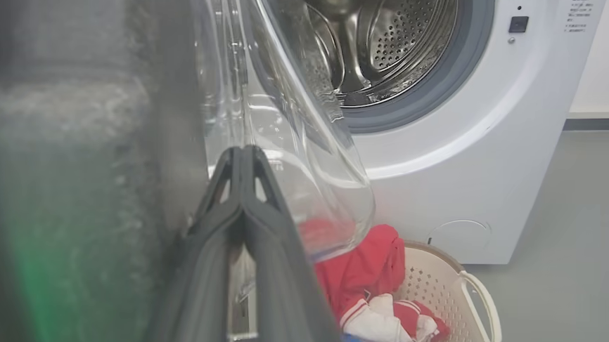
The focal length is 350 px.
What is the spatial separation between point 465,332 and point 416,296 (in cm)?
12.0

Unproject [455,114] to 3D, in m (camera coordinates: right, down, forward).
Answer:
(0.236, -0.091, 0.570)

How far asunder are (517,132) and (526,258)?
0.358 m

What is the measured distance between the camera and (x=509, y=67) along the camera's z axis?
1.723 ft

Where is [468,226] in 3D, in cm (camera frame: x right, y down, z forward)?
(29.5, 9.9, 67.8)

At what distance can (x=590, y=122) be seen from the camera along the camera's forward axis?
4.014ft

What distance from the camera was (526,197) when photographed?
2.105 ft

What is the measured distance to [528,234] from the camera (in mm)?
846

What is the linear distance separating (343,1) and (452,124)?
0.433 m

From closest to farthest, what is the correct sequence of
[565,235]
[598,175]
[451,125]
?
[451,125] → [565,235] → [598,175]

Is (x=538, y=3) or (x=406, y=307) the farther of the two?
(x=406, y=307)

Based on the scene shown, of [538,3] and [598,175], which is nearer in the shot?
[538,3]

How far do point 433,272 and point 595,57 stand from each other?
984 millimetres

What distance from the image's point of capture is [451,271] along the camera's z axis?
58.2cm

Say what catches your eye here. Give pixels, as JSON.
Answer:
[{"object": "door", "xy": [22, 136]}]

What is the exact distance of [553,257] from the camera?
79.5 cm

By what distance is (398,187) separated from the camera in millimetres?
624

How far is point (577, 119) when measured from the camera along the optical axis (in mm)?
1213
